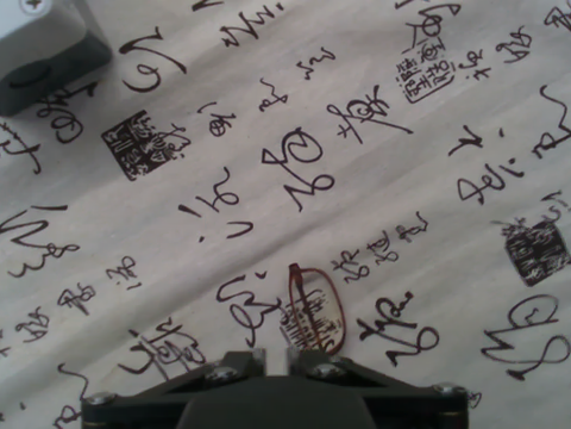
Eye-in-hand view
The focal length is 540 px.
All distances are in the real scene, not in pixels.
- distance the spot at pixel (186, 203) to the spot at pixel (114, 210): 0.04 meters
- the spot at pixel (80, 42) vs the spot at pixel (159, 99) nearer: the spot at pixel (80, 42)
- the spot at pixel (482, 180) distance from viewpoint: 0.30 meters
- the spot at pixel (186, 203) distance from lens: 0.30 meters
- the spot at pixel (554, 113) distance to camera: 0.30 meters
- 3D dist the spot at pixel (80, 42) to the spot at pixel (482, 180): 0.22 meters
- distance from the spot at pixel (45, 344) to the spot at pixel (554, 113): 0.31 meters
